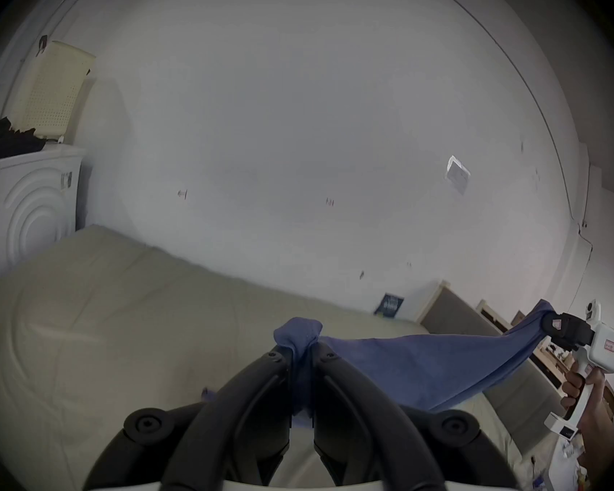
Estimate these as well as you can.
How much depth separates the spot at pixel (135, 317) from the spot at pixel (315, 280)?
Around 25.1 in, I think.

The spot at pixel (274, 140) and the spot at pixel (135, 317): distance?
approx 32.7 in

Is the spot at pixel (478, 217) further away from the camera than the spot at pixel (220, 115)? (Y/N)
Y.

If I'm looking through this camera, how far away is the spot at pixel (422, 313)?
The camera is 47.3 in from the spot at pixel (422, 313).

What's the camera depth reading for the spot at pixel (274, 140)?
Depth: 31.8 in.

